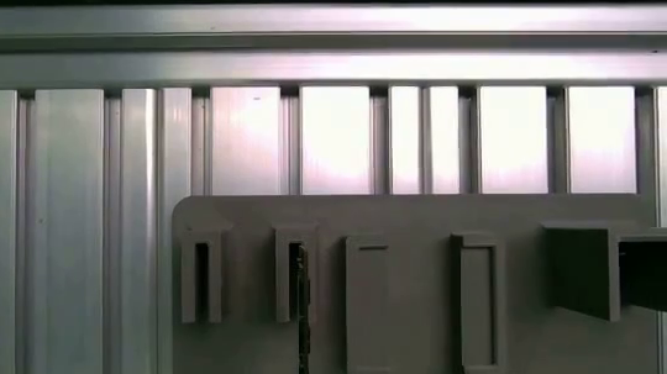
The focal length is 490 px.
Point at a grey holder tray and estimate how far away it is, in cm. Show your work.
Position in the image: (484, 324)
Endpoints: (173, 348), (656, 348)
Size in pixels = 656 − 173 = 483 px
True size ≈ 20.8 cm
Distance from the camera = focal length × true size ÷ size in pixels = 490 × 20.8 ÷ 483 = 21.1 cm
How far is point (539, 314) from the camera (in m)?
0.209
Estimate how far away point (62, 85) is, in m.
0.218
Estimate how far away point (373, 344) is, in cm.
19.9
